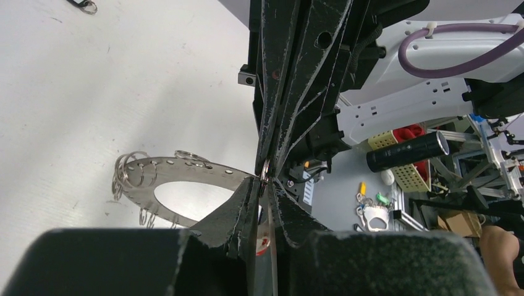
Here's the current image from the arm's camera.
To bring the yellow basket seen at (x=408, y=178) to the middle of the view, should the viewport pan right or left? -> right
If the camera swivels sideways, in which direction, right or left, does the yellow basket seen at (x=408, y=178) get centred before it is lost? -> right
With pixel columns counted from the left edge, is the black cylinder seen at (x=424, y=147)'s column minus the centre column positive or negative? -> positive
